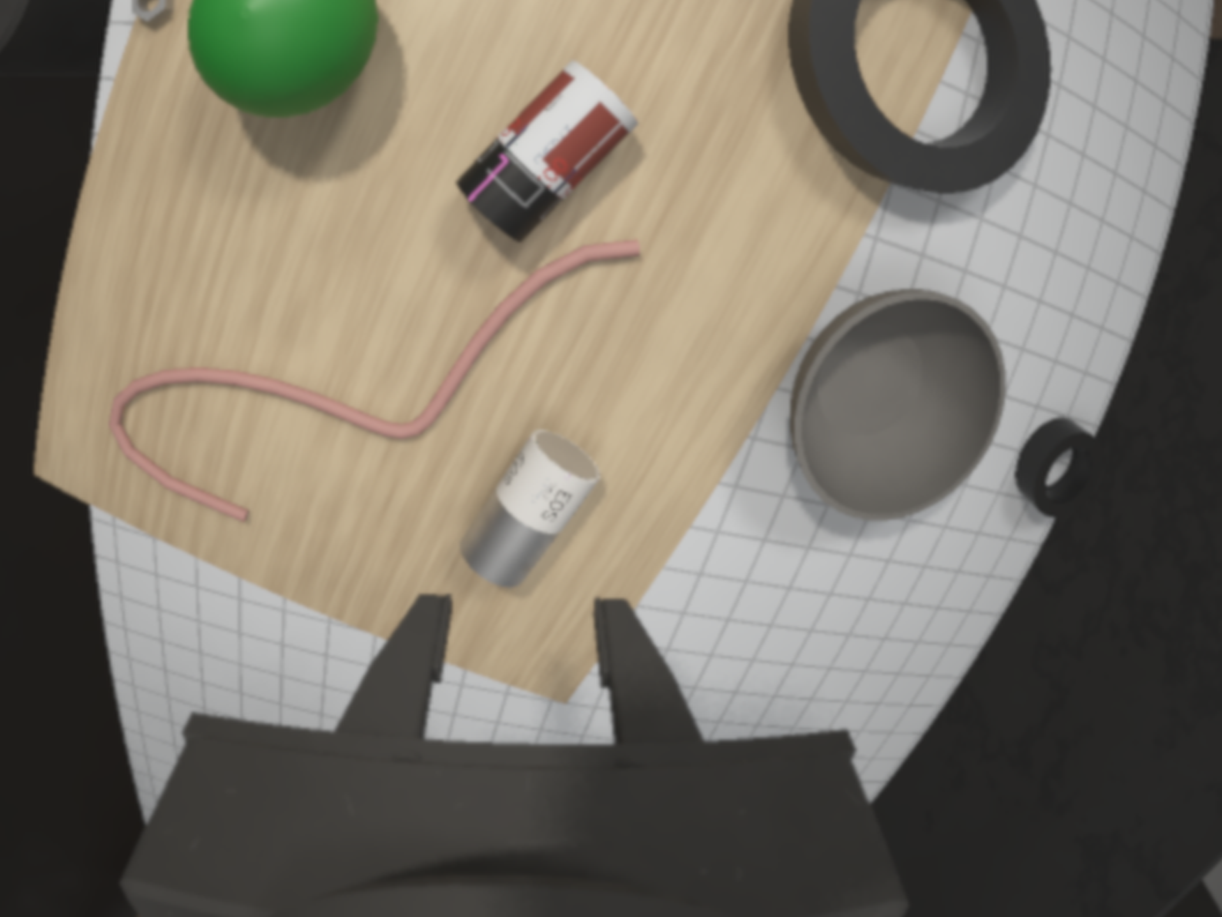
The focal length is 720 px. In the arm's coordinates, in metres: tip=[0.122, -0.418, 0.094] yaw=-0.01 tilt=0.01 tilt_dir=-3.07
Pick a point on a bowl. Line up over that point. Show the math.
Bowl: pixel (897, 403)
Where the gripper would land: (530, 369)
Offset right in the image ≈ 0.164 m
Offset up in the image ≈ -0.009 m
Image right, in the arm's axes = (cos(yaw), sin(yaw)) = (cos(-0.01), sin(-0.01)) = (1.000, -0.010)
Image up, in the arm's axes = (-sin(yaw), cos(yaw)) = (0.010, 1.000)
Move = offset right * image right + offset up * image up = 0.164 * (1.000, -0.010) + (-0.009) * (0.010, 1.000) = (0.164, -0.011) m
New position = tip + move = (0.122, -0.418) + (0.164, -0.011) = (0.286, -0.429) m
Length of the move = sqrt(0.164^2 + (-0.011)^2) = 0.164 m
Lined up to begin with (within 0.02 m)? 0.164 >= 0.02, so no
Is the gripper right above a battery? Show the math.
Battery: pixel (527, 509)
Where the gripper would land: (530, 369)
Offset right in the image ≈ 0.000 m
Offset up in the image ≈ -0.048 m
Image right, in the arm's axes = (cos(yaw), sin(yaw)) = (cos(-0.01), sin(-0.01)) = (1.000, -0.010)
Image up, in the arm's axes = (-sin(yaw), cos(yaw)) = (0.010, 1.000)
Move = offset right * image right + offset up * image up = 0.000 * (1.000, -0.010) + (-0.048) * (0.010, 1.000) = (0.000, -0.048) m
New position = tip + move = (0.122, -0.418) + (0.000, -0.048) = (0.122, -0.466) m
Length of the move = sqrt(0.000^2 + (-0.048)^2) = 0.048 m
Lined up (within 0.02 m)? 0.048 >= 0.02, so no
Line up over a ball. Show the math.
Ball: pixel (282, 24)
Where the gripper would land: (530, 369)
Offset right in the image ≈ -0.075 m
Offset up in the image ≈ 0.131 m
Image right, in the arm's axes = (cos(yaw), sin(yaw)) = (cos(-0.01), sin(-0.01)) = (1.000, -0.010)
Image up, in the arm's axes = (-sin(yaw), cos(yaw)) = (0.010, 1.000)
Move = offset right * image right + offset up * image up = -0.075 * (1.000, -0.010) + 0.131 * (0.010, 1.000) = (-0.074, 0.132) m
New position = tip + move = (0.122, -0.418) + (-0.074, 0.132) = (0.048, -0.286) m
Length of the move = sqrt((-0.074)^2 + 0.132^2) = 0.151 m
Lined up to begin with (within 0.02 m)? 0.151 >= 0.02, so no
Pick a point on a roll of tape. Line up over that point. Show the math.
Roll of tape: pixel (999, 24)
Where the gripper would land: (530, 369)
Offset right in the image ≈ 0.186 m
Offset up in the image ≈ 0.160 m
Image right, in the arm's axes = (cos(yaw), sin(yaw)) = (cos(-0.01), sin(-0.01)) = (1.000, -0.010)
Image up, in the arm's axes = (-sin(yaw), cos(yaw)) = (0.010, 1.000)
Move = offset right * image right + offset up * image up = 0.186 * (1.000, -0.010) + 0.160 * (0.010, 1.000) = (0.188, 0.158) m
New position = tip + move = (0.122, -0.418) + (0.188, 0.158) = (0.310, -0.260) m
Length of the move = sqrt(0.188^2 + 0.158^2) = 0.246 m
Lined up to begin with (within 0.02 m)? 0.246 >= 0.02, so no
